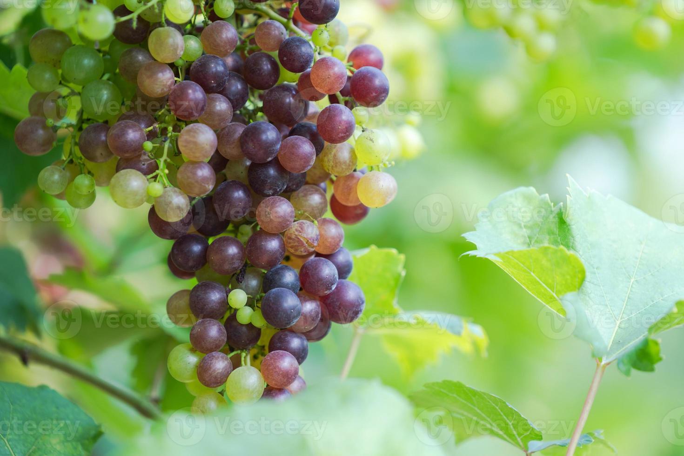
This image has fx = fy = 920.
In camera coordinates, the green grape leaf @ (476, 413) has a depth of 37.6 centimeters.
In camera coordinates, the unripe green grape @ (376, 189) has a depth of 35.4 centimeters.
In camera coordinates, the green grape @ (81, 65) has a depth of 35.2 centimeters.
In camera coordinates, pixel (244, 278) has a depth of 35.3 centimeters.
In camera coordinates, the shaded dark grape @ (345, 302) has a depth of 35.6 centimeters.
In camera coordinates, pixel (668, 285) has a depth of 37.3 centimeters.
